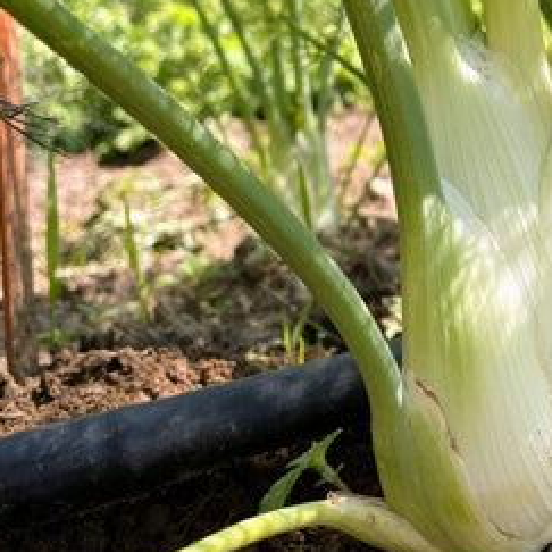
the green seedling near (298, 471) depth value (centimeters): 39.1
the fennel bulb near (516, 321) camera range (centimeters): 38.8
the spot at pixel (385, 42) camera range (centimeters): 37.3
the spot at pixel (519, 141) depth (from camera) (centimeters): 41.0
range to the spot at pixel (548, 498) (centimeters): 37.9
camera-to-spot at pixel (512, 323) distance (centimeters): 38.7
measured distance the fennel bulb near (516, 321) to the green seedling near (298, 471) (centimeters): 6.2
